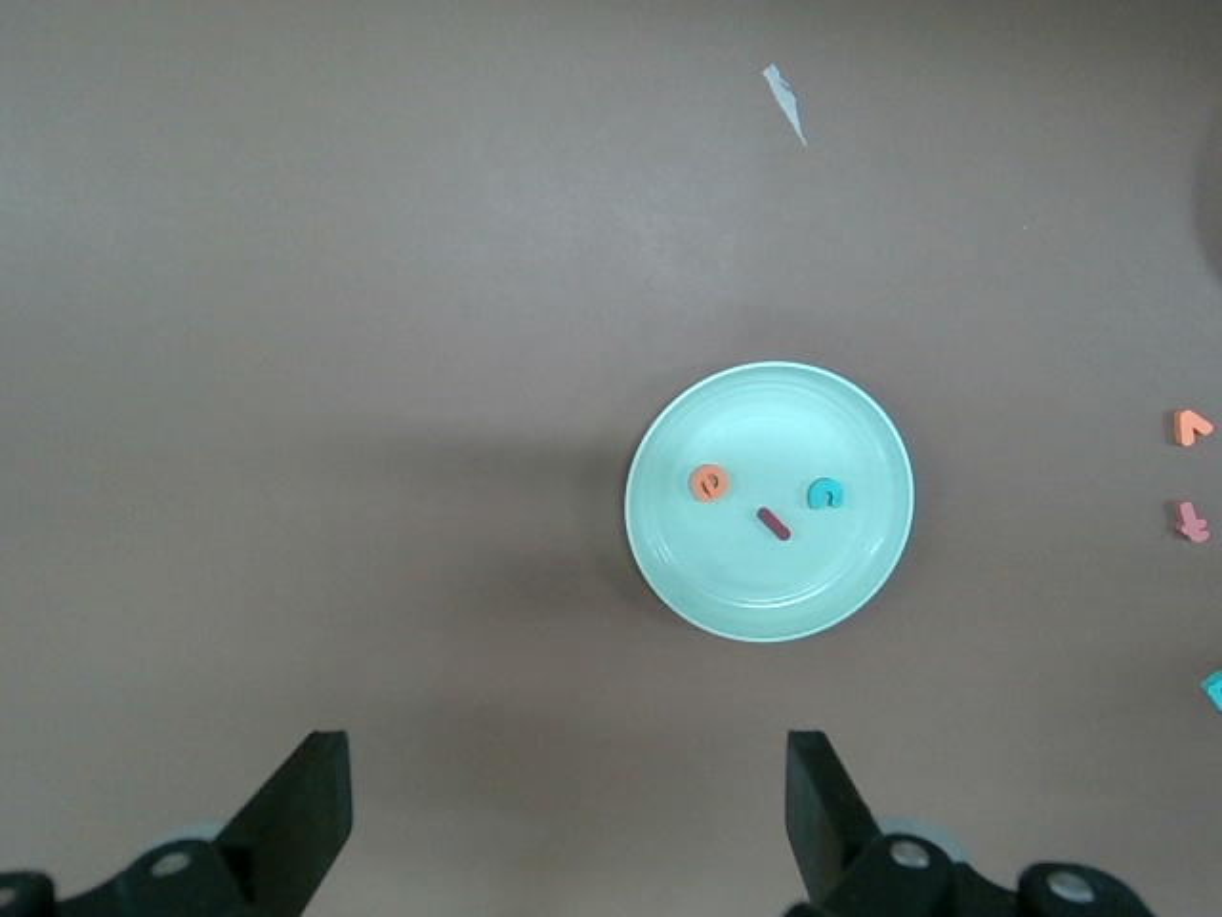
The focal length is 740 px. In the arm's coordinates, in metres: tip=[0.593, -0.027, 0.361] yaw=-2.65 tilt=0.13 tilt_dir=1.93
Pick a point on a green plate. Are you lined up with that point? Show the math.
Green plate: at (841, 583)
Where the gripper would land: (610, 442)
Error right in the picture ≈ 0.161 m
Error up in the picture ≈ -0.103 m
Picture right, in the arm's axes = (cos(yaw), sin(yaw)) = (cos(-2.65), sin(-2.65)) = (-0.882, -0.472)
Picture up, in the arm's axes = (-sin(yaw), cos(yaw)) = (0.472, -0.882)
Move = error right · picture right + error up · picture up = 0.161 · (-0.882, -0.472) + (-0.103) · (0.472, -0.882) = (-0.191, 0.015) m
Goal = tip + move = (0.593, -0.027) + (-0.191, 0.015) = (0.402, -0.012) m
Length of the move = √((-0.191)² + 0.015²) = 0.192 m
Lined up (within 0.02 m)? 0.192 ≥ 0.02, so no
